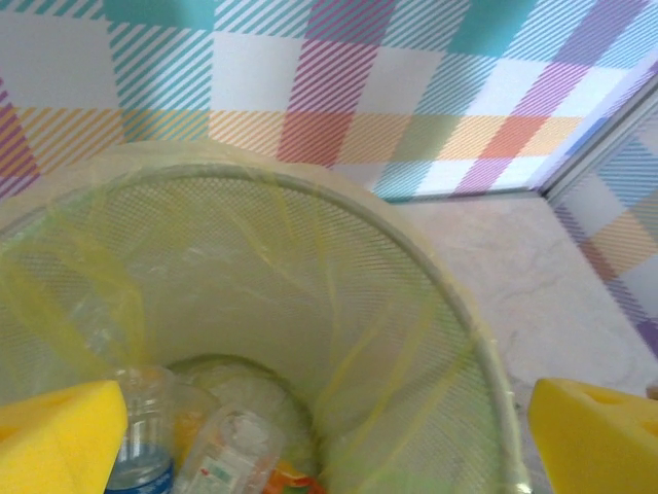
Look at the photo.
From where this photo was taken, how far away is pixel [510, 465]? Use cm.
18 cm
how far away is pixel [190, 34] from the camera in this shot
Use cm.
36 cm
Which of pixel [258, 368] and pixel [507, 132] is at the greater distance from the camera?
Pixel [507, 132]
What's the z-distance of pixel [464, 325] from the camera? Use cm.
22 cm
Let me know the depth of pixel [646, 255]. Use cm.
70 cm
